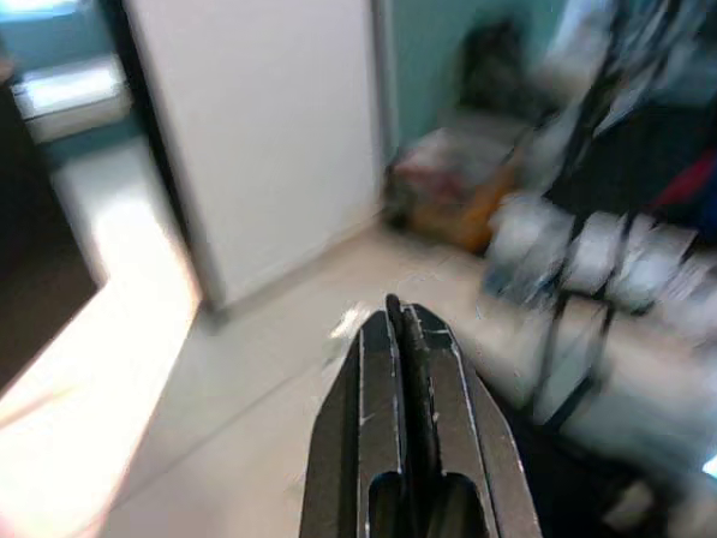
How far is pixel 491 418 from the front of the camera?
7.3 cm

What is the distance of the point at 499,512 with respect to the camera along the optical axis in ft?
0.21

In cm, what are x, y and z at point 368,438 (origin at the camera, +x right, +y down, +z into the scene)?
(0.1, 2.5, 7.1)

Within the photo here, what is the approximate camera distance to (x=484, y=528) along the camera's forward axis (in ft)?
0.21

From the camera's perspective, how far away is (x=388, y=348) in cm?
8.6

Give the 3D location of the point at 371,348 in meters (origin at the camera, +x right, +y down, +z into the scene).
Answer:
(0.002, 0.014, 0.086)

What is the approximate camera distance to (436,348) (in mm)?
82

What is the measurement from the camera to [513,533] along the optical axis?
0.209ft

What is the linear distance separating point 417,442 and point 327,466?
0.01 meters

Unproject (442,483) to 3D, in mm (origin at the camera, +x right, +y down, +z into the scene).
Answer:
(12, 30, 67)

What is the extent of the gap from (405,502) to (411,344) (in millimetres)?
26

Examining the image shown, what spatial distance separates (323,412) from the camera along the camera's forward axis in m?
0.08

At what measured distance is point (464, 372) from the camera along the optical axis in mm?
79

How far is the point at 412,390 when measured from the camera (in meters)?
0.08
